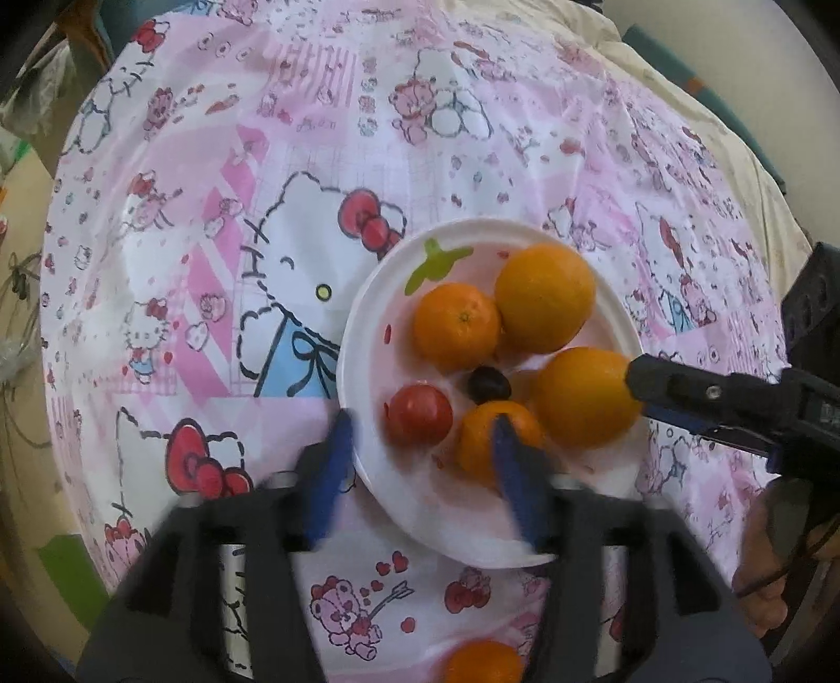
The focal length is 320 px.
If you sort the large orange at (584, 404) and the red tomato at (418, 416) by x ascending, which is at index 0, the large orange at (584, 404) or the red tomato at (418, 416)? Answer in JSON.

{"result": "the red tomato"}

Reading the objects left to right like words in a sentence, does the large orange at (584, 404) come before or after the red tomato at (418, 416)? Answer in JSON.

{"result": "after"}

